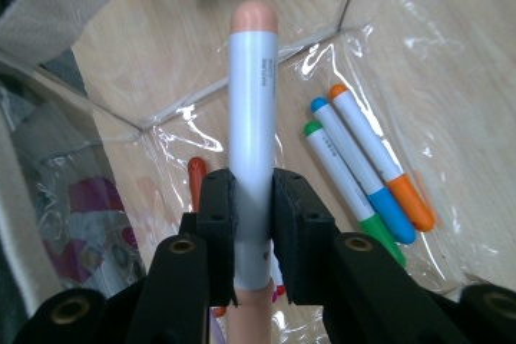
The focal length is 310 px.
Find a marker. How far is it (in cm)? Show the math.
Position in the image: (394, 177)
Endpoints: (334, 87), (429, 230)
Size in the image = √((429 - 334)² + (230 - 87)²) = 172 px
Actual size ≈ 13.3 cm
Distance from the camera = focal length · actual size / size in the image = 310 · 13.3 / 172 = 24.0 cm
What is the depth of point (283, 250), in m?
0.090
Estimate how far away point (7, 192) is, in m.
0.076
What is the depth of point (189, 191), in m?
0.278
